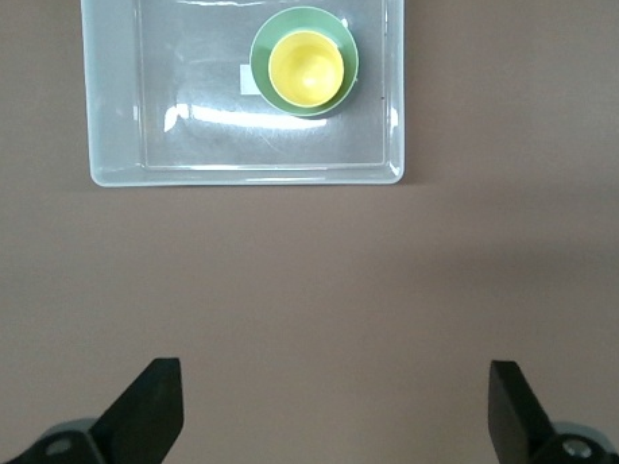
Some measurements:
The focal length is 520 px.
Operator: Determine whether the yellow cup located at (305,61) is narrower than 20 centimetres.
1. Yes
2. No
Robot: 1
